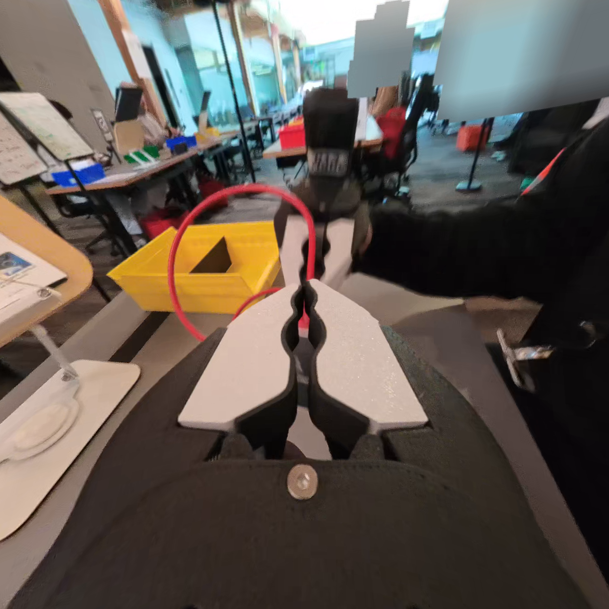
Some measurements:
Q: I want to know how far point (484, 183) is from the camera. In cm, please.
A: 282.3 centimetres
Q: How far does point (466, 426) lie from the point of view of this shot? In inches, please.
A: 2.5 inches
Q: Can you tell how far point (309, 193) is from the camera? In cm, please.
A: 25.9 centimetres
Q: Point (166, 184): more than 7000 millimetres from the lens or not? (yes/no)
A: no
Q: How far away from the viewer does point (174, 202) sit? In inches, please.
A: 141.9 inches
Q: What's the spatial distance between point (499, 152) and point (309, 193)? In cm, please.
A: 472.3 centimetres
